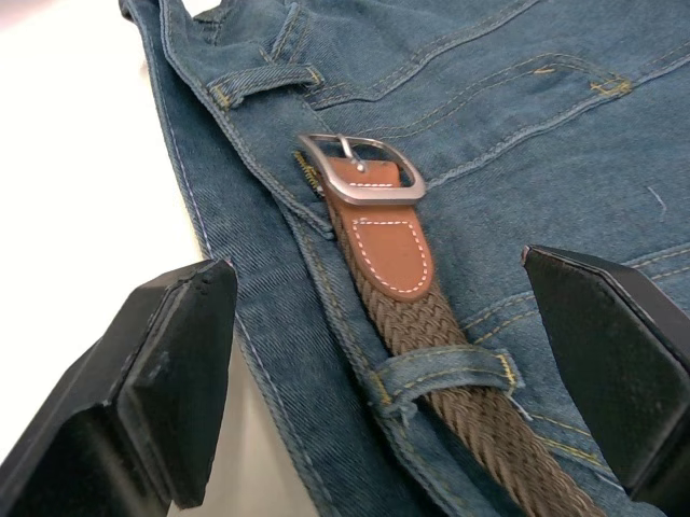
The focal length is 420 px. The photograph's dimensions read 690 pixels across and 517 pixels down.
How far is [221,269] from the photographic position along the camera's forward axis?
0.299 feet

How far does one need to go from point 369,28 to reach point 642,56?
0.137 m

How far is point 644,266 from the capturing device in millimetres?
136

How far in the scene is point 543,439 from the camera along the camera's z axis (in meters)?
0.110

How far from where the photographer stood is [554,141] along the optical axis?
0.170 meters

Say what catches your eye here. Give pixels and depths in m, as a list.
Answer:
- small silver rectangular buckle (361, 181): 0.146 m

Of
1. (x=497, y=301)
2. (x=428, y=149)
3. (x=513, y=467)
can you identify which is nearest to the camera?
(x=513, y=467)

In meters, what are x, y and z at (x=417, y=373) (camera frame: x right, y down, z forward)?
(0.019, 0.030, 0.107)

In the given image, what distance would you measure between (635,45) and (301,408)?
22.0cm

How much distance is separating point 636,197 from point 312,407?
0.440 ft

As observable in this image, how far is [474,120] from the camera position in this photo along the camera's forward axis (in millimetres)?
185

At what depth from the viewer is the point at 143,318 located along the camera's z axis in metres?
0.066

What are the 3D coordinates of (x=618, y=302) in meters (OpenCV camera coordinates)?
(0.045, 0.008, 0.068)

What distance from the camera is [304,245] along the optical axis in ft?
0.455

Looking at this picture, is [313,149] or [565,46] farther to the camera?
[565,46]

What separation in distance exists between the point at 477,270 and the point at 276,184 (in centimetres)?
7.4

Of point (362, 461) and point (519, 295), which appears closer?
point (362, 461)

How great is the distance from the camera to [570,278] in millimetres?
82
